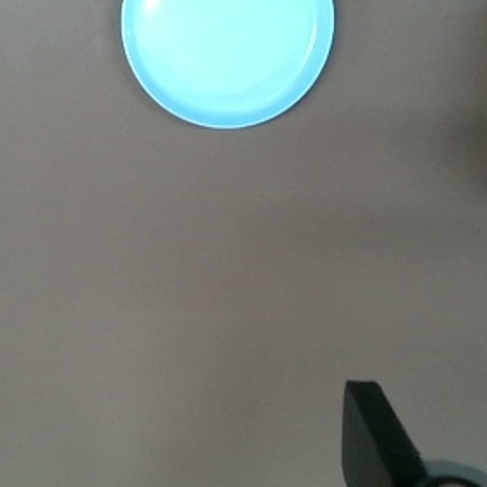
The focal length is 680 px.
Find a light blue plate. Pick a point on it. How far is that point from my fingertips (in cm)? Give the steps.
Where the fingertips would meet: at (144, 418), depth ≈ 16.4 cm
Light blue plate: at (228, 13), depth ≈ 60.0 cm
Forward = object depth - fingertip depth = 60.0 - 16.4 = 43.6 cm
Right of the fingertips ≈ 4.8 cm
Down from the fingertips ≈ -19.7 cm
Total distance = √(forward² + right² + down²) = √(43.6² + 4.8² + (-19.7)²) = 48.1 cm
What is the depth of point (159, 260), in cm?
65.4
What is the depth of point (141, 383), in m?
0.68
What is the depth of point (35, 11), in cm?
61.4
